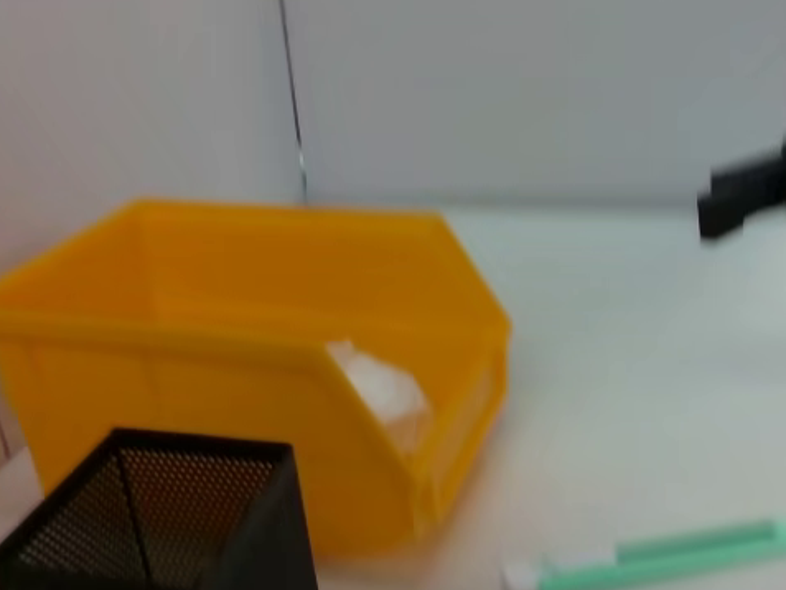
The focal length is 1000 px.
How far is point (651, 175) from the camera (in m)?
0.785
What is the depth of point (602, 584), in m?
0.410
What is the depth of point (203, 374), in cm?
41.3
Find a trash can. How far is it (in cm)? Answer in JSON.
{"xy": [233, 345], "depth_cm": 39.5}
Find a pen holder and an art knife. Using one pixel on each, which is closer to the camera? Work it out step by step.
Pen holder: pixel (168, 549), depth ≈ 37.5 cm
Art knife: pixel (651, 561), depth ≈ 41.3 cm
Depths: 37.5 < 41.3
Answer: pen holder
